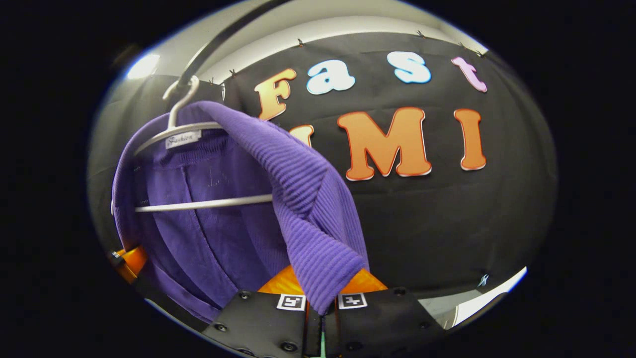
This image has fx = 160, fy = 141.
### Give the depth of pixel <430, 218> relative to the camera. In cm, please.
Close to 58.5 cm.

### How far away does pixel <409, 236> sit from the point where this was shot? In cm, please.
Somewhere near 64.0 cm.

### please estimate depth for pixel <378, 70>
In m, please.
That's 0.572 m.

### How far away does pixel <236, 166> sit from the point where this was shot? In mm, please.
It's 159 mm away.

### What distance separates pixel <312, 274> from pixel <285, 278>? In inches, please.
They're about 0.9 in apart.

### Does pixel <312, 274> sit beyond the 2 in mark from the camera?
Yes.

